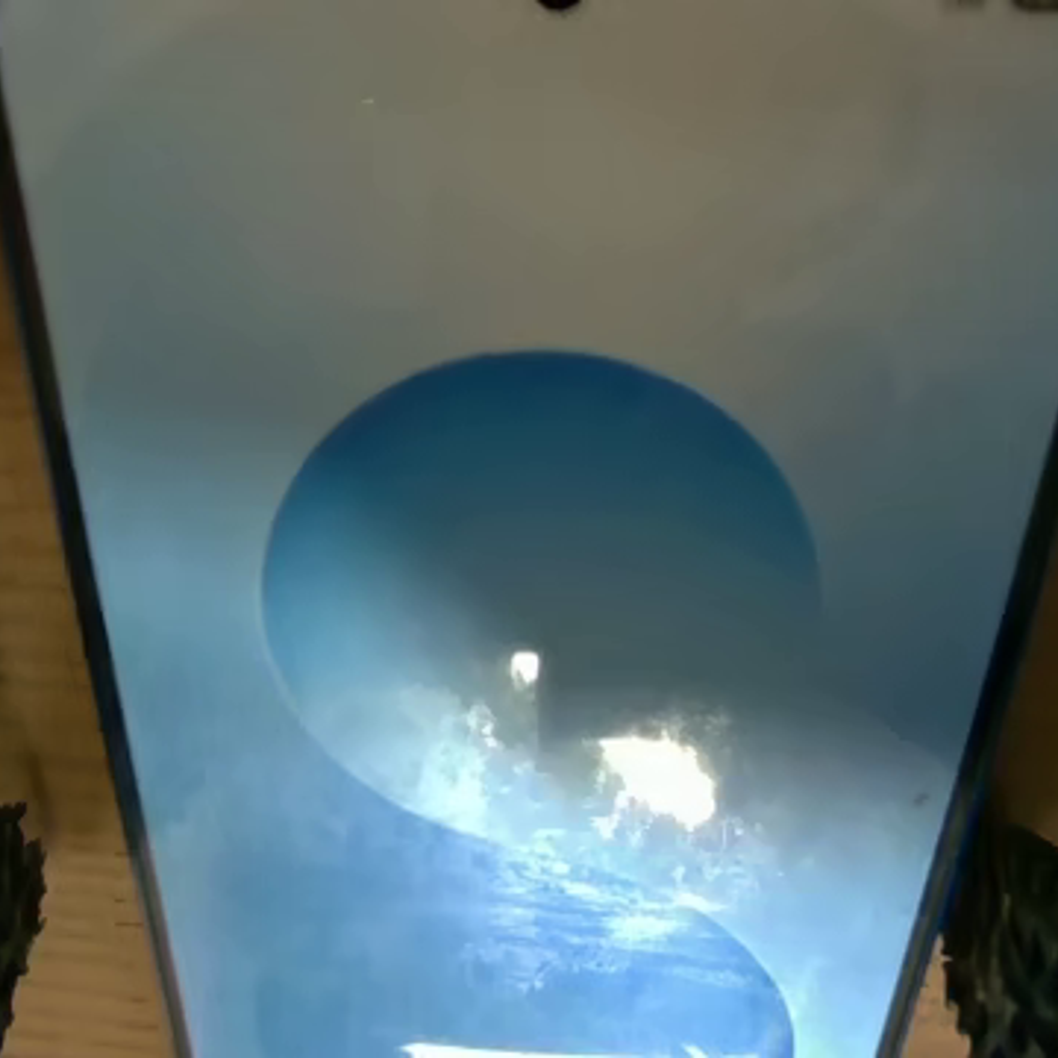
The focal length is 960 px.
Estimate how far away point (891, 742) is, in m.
0.081
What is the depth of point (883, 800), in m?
0.083
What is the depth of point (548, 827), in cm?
8.6
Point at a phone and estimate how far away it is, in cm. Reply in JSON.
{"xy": [571, 310], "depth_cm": 6.7}
